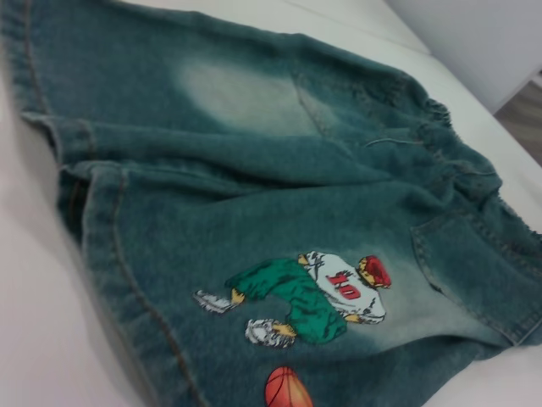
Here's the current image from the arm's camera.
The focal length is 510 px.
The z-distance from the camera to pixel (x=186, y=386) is 21cm.
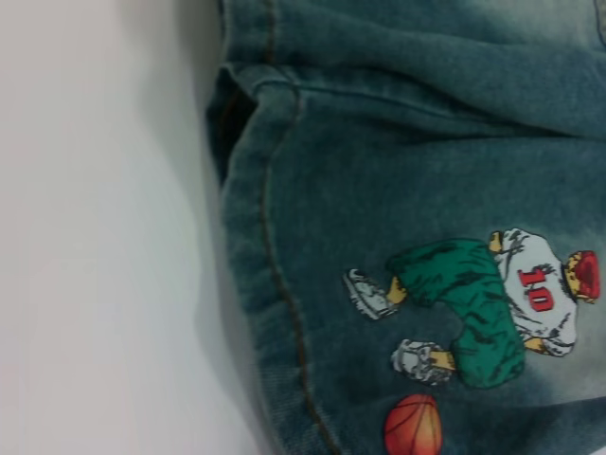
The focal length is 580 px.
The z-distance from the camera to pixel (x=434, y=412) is 22cm.
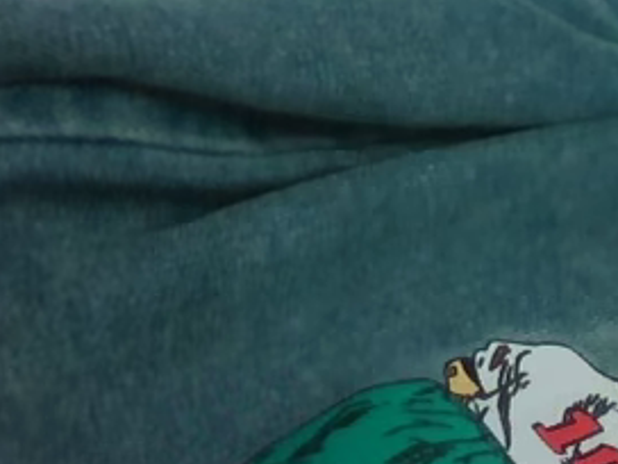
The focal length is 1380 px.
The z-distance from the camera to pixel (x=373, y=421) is 25cm.
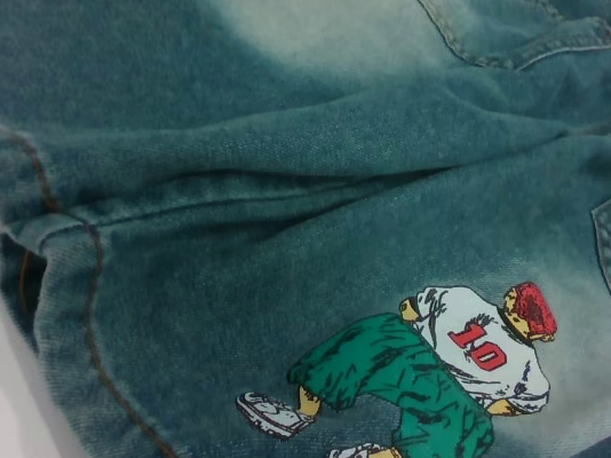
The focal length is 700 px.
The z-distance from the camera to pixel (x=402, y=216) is 27cm.
